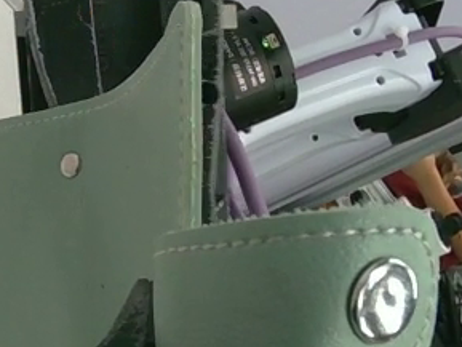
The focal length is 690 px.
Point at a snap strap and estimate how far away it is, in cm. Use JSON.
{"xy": [296, 312], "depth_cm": 7.9}
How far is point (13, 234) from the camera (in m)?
0.186
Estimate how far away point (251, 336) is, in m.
0.082
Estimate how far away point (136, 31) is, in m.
0.231
